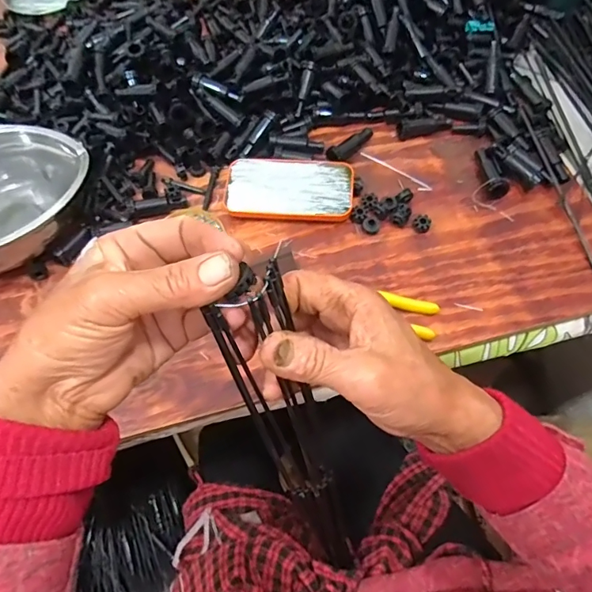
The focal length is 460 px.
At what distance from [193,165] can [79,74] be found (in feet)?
0.634

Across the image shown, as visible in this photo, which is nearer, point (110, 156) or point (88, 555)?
point (110, 156)

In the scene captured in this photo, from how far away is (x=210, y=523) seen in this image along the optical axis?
563mm

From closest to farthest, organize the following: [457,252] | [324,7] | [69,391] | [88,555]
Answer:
[69,391] < [457,252] < [324,7] < [88,555]

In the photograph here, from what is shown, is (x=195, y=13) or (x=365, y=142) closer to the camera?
(x=365, y=142)

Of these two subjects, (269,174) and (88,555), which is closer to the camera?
(269,174)

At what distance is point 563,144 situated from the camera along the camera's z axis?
0.576 meters

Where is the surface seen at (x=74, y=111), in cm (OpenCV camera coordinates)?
(-27.8, -23.1, 58.4)

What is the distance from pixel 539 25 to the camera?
25.78 inches

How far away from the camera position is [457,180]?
1.821 ft

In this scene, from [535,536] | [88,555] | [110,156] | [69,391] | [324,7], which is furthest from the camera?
[88,555]

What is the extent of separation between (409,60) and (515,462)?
0.530m

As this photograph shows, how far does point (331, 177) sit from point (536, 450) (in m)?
0.361

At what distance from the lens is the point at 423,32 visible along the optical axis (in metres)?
0.631

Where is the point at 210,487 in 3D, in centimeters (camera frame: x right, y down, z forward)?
(-11.7, 25.9, 63.0)

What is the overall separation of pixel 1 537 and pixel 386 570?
0.395 metres

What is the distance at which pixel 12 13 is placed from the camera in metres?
0.714

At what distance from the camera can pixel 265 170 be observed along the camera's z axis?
21.36 inches

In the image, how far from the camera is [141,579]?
35.88 inches

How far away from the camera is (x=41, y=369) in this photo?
0.213m

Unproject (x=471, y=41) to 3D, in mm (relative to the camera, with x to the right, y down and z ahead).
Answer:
(233, -339, 618)

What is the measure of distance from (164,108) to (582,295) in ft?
1.723

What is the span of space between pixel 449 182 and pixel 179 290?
1.428 ft
